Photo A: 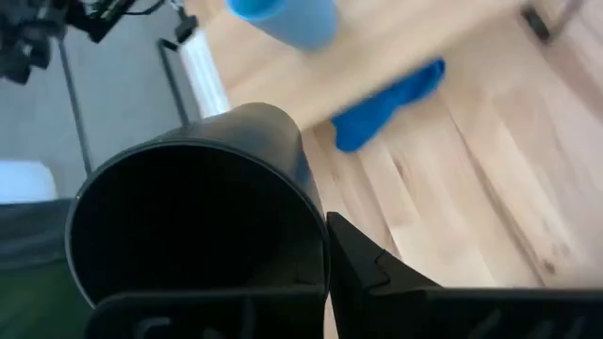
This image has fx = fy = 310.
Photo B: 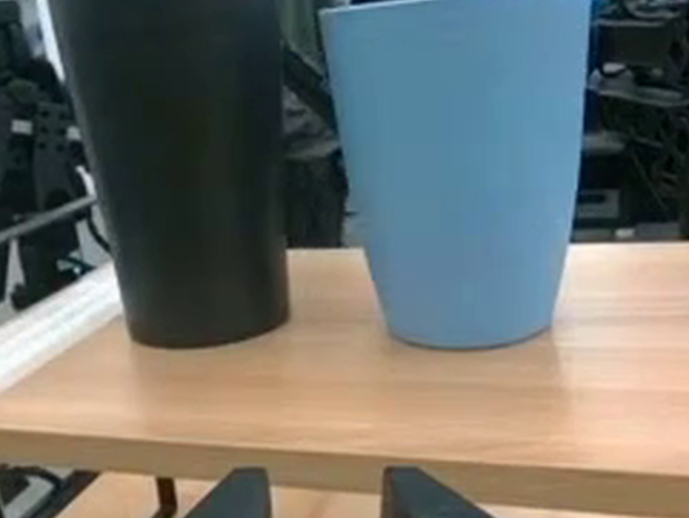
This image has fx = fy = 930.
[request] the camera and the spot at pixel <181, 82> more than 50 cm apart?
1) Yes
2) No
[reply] 2
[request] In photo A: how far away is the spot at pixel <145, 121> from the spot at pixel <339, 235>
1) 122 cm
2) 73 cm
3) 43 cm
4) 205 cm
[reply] 4
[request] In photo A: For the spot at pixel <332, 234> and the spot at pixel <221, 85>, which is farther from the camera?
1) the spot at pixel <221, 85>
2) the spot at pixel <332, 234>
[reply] 1
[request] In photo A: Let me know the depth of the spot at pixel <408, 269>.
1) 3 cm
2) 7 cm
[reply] 2
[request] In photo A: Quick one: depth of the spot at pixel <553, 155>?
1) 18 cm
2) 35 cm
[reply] 2
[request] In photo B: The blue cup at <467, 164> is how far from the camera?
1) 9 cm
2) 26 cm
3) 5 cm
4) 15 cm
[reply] 2
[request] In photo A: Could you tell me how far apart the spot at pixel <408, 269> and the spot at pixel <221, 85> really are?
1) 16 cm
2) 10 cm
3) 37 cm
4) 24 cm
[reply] 3
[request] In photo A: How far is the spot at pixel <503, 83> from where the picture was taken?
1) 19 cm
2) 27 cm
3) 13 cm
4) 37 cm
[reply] 4
